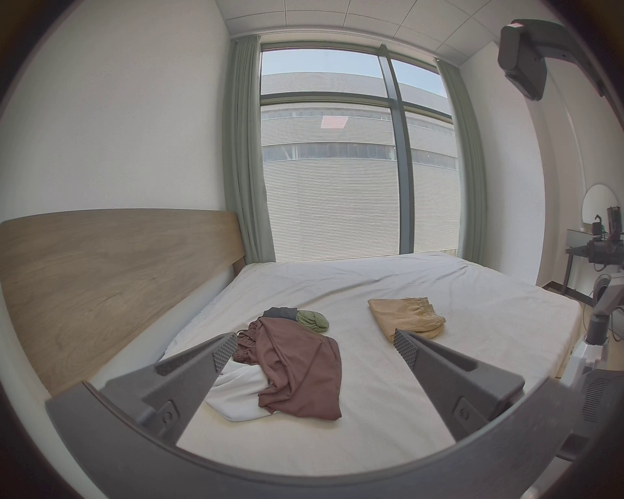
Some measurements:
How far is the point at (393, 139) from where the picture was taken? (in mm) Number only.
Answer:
1495
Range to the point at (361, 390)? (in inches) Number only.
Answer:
12.7
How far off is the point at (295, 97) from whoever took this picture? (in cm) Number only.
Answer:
130.7
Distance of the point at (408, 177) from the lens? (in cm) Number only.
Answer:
143.7
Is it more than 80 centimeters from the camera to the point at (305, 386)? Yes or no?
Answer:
No
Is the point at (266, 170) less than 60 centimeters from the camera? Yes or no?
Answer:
No
